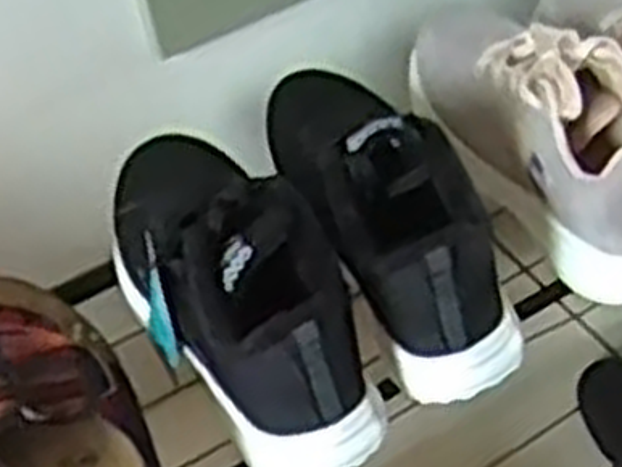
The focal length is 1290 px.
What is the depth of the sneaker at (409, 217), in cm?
72.5
